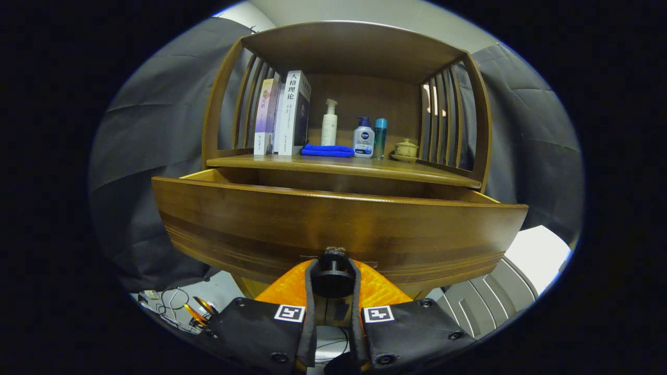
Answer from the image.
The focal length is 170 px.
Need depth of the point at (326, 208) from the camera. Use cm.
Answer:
13.6
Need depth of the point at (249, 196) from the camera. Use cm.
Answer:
13.5
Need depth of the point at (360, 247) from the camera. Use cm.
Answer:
14.6
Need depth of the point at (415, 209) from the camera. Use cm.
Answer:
13.3
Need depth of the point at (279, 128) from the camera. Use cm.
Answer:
33.0
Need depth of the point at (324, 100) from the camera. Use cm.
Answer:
47.0
